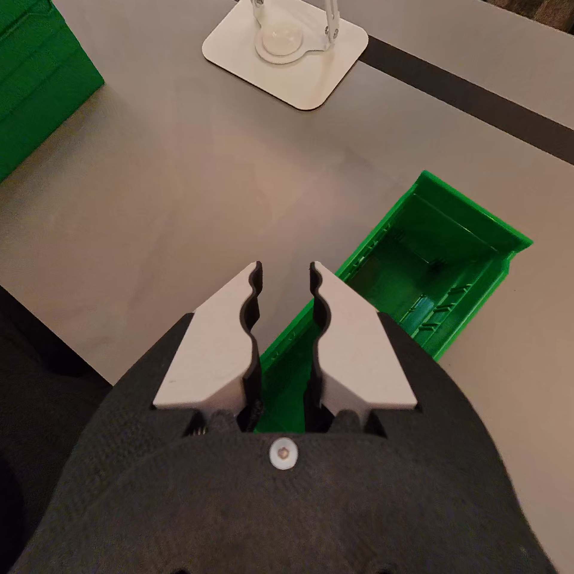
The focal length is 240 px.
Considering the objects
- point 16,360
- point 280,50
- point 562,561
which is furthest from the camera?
point 280,50

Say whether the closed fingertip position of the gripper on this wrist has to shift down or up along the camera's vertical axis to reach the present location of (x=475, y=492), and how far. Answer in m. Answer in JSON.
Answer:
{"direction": "down", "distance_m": 0.055}

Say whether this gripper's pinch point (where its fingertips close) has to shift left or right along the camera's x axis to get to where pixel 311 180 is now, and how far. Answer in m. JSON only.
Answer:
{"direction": "right", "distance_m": 0.033}

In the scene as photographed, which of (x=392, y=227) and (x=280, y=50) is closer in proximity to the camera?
(x=392, y=227)

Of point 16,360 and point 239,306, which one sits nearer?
point 239,306

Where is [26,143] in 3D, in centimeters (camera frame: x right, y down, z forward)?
(-39.5, -21.8, 36.6)

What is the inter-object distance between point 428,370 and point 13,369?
1.569 ft

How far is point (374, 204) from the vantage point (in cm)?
32.0

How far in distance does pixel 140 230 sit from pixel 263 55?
1.064 ft

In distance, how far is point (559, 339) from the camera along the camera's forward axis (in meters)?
0.27

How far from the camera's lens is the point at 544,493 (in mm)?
247

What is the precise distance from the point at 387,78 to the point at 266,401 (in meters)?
0.48

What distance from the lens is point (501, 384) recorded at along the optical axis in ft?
0.88

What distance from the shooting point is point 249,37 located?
1.254 feet

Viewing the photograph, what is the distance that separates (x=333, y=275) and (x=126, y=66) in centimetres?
53.4

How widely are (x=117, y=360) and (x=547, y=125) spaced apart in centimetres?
64.3

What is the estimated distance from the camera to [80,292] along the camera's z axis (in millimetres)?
326

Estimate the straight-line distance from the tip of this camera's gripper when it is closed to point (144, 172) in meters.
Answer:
0.33

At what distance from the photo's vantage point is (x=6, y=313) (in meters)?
0.33

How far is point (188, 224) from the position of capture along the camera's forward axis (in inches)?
13.18

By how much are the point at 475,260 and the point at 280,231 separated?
21.8cm

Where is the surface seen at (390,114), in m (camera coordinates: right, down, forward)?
(0.148, -0.246, 0.343)

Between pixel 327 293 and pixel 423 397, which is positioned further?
pixel 327 293

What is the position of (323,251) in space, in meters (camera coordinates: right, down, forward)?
(0.047, -0.047, 0.314)

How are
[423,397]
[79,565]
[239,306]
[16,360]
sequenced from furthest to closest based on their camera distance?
[16,360] → [239,306] → [423,397] → [79,565]

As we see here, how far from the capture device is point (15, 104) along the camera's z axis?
13.14 inches

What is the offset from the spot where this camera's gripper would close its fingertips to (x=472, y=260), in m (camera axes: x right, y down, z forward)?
(0.188, -0.012, 0.092)
